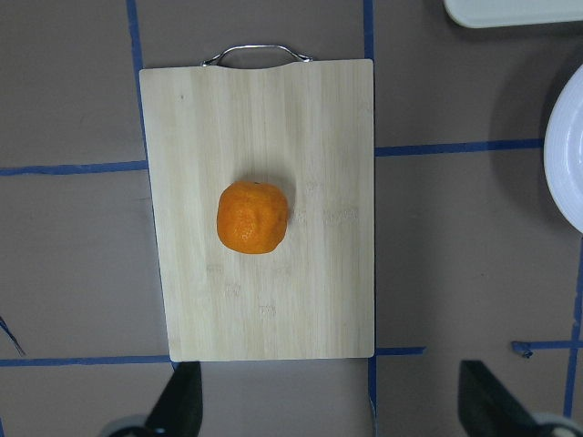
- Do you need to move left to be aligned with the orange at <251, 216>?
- yep
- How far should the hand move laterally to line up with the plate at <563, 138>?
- right 25.6 cm
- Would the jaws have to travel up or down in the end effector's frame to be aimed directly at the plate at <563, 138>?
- up
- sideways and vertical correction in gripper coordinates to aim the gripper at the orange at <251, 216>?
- left 5.2 cm; up 3.6 cm
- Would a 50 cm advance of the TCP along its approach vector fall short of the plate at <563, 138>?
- nope
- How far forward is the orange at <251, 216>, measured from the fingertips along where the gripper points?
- ~24.2 cm
